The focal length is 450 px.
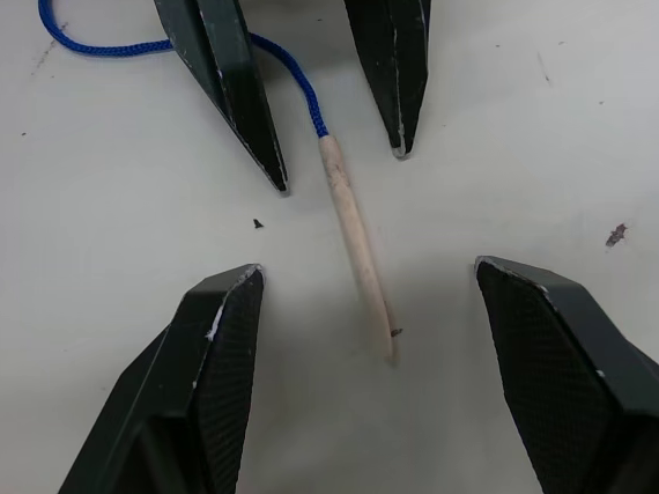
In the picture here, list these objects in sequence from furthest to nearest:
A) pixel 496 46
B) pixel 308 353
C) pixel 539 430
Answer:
pixel 496 46
pixel 308 353
pixel 539 430

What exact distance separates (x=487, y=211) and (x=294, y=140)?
5.0 cm

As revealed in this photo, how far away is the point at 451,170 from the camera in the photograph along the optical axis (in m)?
0.111

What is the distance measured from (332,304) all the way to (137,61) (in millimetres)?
83

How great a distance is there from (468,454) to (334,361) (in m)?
0.033

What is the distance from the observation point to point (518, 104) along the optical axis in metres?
0.118

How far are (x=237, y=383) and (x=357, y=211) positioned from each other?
4.8 cm

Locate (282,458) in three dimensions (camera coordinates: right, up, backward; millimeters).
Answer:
(-9, -43, -92)

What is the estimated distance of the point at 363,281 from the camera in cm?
10.3

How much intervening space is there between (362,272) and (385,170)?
0.027 m

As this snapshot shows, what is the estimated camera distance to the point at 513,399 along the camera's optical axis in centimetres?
9.2

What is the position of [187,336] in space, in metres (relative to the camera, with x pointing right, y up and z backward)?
(-0.021, -0.013, -0.068)

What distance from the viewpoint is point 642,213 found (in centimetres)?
11.1

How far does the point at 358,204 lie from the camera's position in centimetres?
10.9

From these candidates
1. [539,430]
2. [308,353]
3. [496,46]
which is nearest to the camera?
[539,430]

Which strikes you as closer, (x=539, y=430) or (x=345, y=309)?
(x=539, y=430)

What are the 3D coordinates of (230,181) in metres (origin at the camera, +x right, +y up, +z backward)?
(-0.024, 0.016, -0.110)

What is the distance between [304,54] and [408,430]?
96mm

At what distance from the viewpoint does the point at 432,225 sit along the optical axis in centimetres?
10.8

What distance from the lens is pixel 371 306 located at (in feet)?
0.335

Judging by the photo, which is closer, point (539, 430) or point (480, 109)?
point (539, 430)

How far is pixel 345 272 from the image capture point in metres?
0.105
